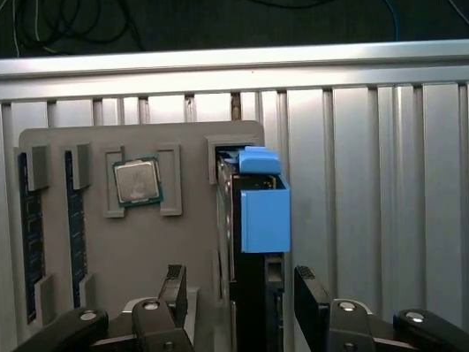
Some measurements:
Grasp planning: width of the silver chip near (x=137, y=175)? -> around 1.3 inches
